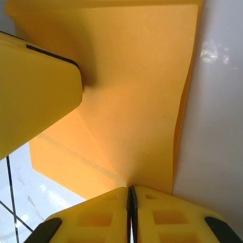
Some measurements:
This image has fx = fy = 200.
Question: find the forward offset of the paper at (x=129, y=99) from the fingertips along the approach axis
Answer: ~0.6cm

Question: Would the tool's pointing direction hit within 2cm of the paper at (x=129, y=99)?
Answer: no

